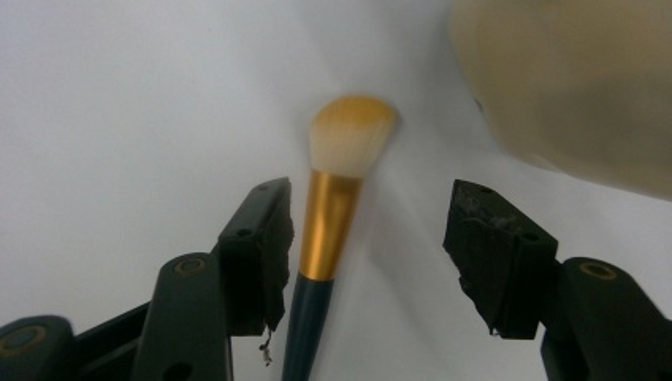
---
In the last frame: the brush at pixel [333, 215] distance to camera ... 14.3 cm
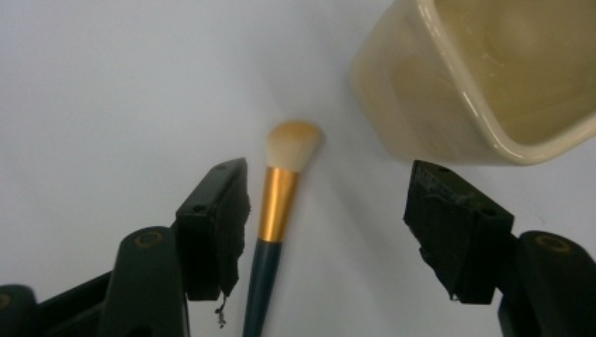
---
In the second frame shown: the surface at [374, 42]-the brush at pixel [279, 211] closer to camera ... the surface at [374, 42]
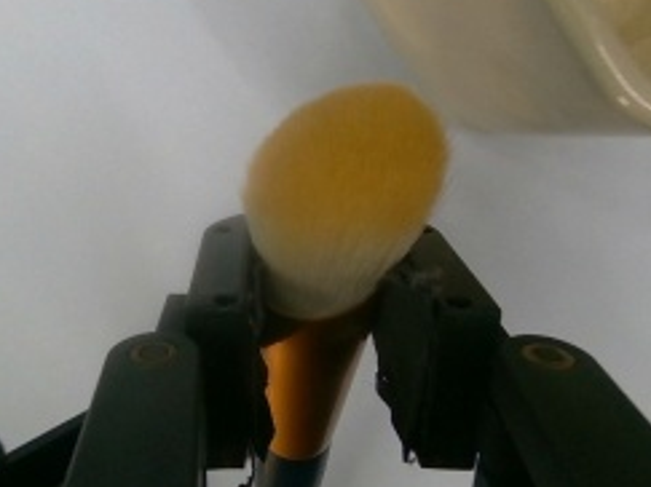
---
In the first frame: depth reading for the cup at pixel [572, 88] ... 8.7 cm
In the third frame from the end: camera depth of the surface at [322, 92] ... 14.8 cm
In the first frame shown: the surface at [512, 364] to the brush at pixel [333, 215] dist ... 13.4 cm
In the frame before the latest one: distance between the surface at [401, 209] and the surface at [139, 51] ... 20.6 cm
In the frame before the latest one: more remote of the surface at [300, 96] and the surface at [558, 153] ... the surface at [300, 96]
